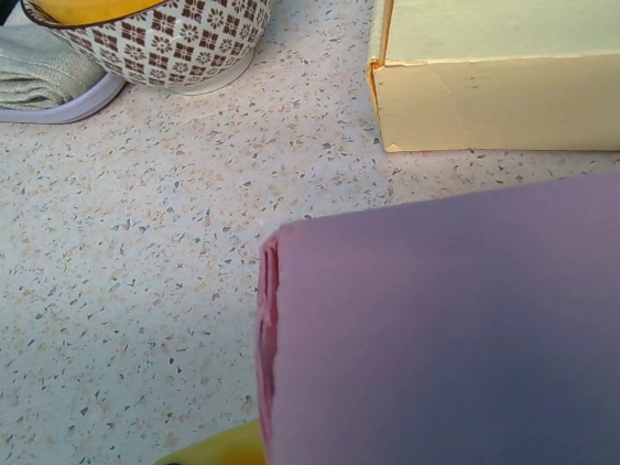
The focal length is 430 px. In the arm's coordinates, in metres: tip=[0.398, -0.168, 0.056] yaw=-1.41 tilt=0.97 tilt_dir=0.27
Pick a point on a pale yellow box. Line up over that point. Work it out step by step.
Pale yellow box: pixel (469, 74)
Going straight down, the gripper lands at: (345, 421)
Error right in the picture ≈ 0.040 m
Error up in the picture ≈ 0.111 m
Picture right, in the arm's axes = (cos(yaw), sin(yaw)) = (cos(-1.41), sin(-1.41)) = (0.160, -0.987)
Picture up, in the arm's axes = (-sin(yaw), cos(yaw)) = (0.987, 0.160)
Move = error right × picture right + error up × picture up = 0.040 × (0.160, -0.987) + 0.111 × (0.987, 0.160) = (0.116, -0.022) m
New position = tip + move = (0.398, -0.168) + (0.116, -0.022) = (0.514, -0.190) m
Distance to move = √(0.116² + (-0.022)²) = 0.118 m
Already lined up (within 0.02 m)? 0.118 ≥ 0.02, so no
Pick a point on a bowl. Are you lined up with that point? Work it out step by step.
Bowl: pixel (186, 46)
Going straight down, the gripper lands at: (345, 421)
Error right in the picture ≈ -0.068 m
Error up in the picture ≈ 0.148 m
Picture right, in the arm's axes = (cos(yaw), sin(yaw)) = (cos(-1.41), sin(-1.41)) = (0.160, -0.987)
Picture up, in the arm's axes = (-sin(yaw), cos(yaw)) = (0.987, 0.160)
Move = error right × picture right + error up × picture up = -0.068 × (0.160, -0.987) + 0.148 × (0.987, 0.160) = (0.135, 0.091) m
New position = tip + move = (0.398, -0.168) + (0.135, 0.091) = (0.533, -0.077) m
Distance to move = √(0.135² + 0.091²) = 0.163 m
Lined up (within 0.02 m)? 0.163 ≥ 0.02, so no
